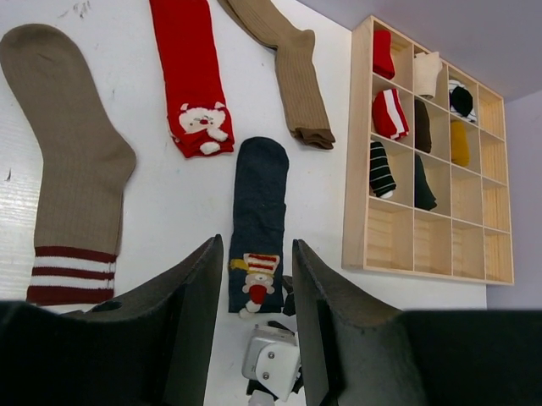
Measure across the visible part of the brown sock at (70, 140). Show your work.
True size: about 29.7 cm
Opposite edges: (58, 30), (89, 302)
Apparent size = sqrt((89 - 58)^2 + (302 - 30)^2) = 274 px
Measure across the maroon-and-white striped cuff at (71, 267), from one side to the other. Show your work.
True size: about 5.7 cm
Opposite edges: (71, 248), (71, 303)
Apparent size = 303 - 248 = 55 px
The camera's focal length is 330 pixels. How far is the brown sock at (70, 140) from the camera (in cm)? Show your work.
Depth = focal length * true size / apparent size = 330 * 29.7 / 274 = 35.8 cm
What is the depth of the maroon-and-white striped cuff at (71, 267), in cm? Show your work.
Depth = focal length * true size / apparent size = 330 * 5.7 / 55 = 34.2 cm
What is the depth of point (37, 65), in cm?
35.2
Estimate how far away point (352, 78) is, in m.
0.598
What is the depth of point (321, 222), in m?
0.529
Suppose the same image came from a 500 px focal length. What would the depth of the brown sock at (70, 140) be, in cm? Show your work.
Depth = focal length * true size / apparent size = 500 * 29.7 / 274 = 54.2 cm
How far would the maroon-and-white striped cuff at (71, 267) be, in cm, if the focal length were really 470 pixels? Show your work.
Depth = focal length * true size / apparent size = 470 * 5.7 / 55 = 48.7 cm
